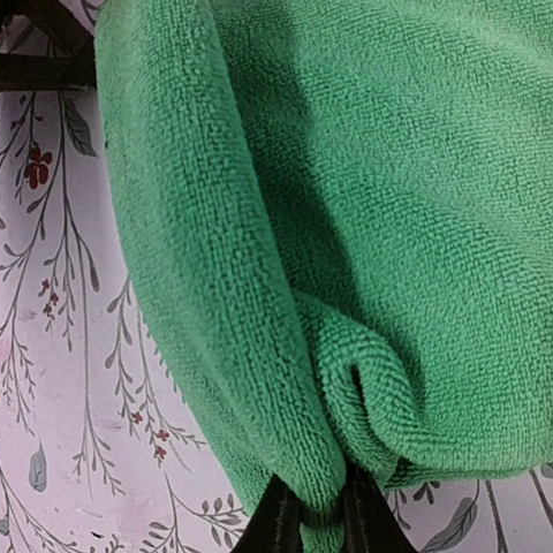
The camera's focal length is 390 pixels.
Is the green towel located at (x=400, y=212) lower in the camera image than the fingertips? No.
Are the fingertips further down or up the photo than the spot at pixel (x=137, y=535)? The fingertips are further up in the photo.
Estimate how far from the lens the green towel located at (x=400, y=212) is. Roughly 8.7 centimetres from the viewpoint.
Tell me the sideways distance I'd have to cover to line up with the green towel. Looks like 1.8 centimetres to the right.
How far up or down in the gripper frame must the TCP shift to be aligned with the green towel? 6.3 centimetres up in the wrist view.
